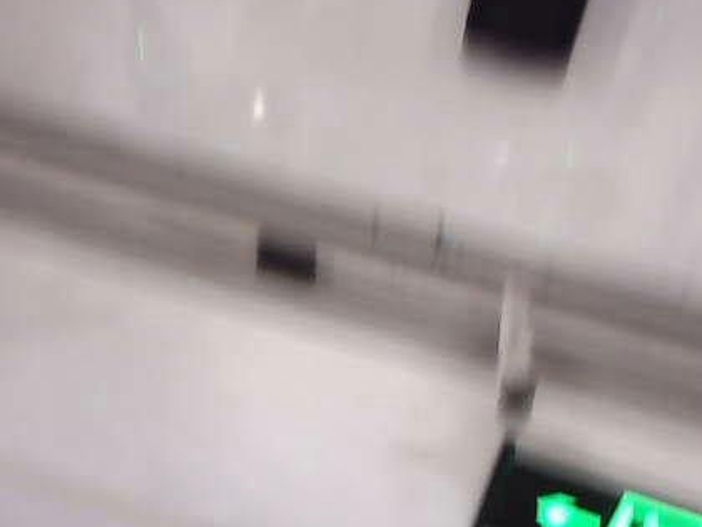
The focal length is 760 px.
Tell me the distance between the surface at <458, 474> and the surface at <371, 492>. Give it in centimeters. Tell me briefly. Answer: Straight line: 11.3 cm.
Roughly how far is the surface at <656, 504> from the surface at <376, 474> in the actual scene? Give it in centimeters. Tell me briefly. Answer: 31.2 cm or so.
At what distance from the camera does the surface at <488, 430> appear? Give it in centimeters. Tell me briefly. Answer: Estimated at 81.5 cm.
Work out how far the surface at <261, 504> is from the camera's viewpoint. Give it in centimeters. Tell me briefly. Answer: It's roughly 95.0 cm from the lens.
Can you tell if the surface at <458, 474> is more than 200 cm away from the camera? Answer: no
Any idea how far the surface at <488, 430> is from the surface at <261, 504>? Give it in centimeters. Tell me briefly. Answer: They're about 32.0 cm apart.
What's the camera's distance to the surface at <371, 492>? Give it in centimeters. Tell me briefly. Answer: Around 89.4 cm.
